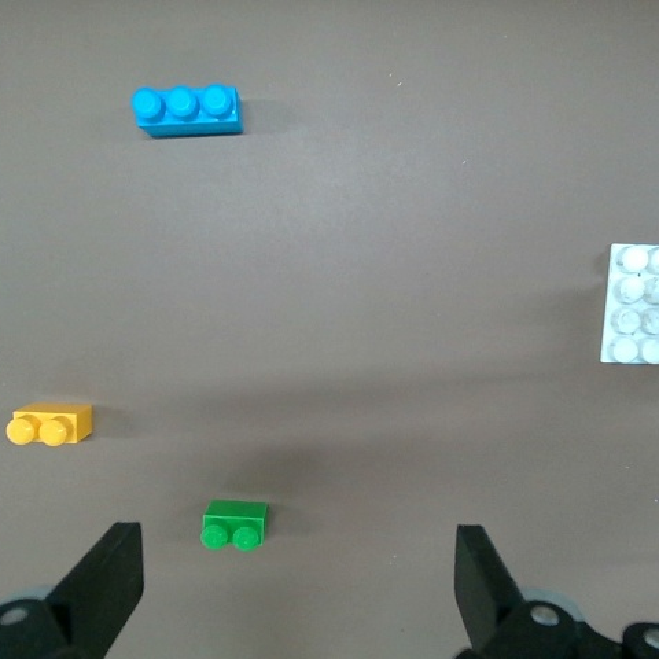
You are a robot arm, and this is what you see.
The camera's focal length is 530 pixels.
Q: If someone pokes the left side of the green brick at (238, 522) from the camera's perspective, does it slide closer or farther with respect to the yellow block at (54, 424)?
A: farther
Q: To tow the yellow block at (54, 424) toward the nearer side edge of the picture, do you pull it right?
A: no
